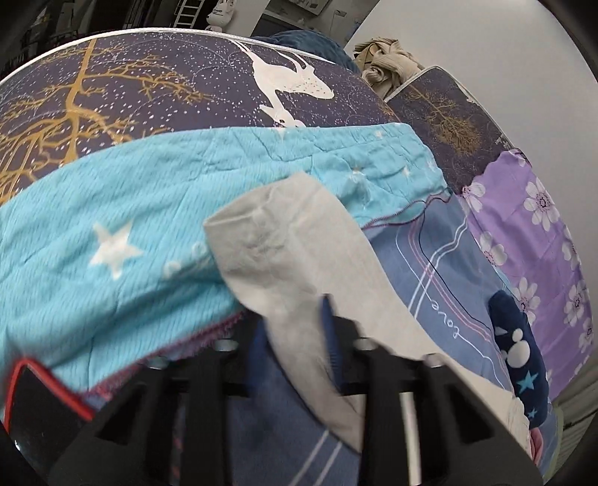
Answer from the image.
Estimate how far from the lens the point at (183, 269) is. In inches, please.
Depth: 3.6 inches.
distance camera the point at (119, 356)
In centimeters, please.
Around 6.4 centimeters.
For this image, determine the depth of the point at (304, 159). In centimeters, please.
That's 19.5 centimeters.
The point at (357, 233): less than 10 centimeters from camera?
no
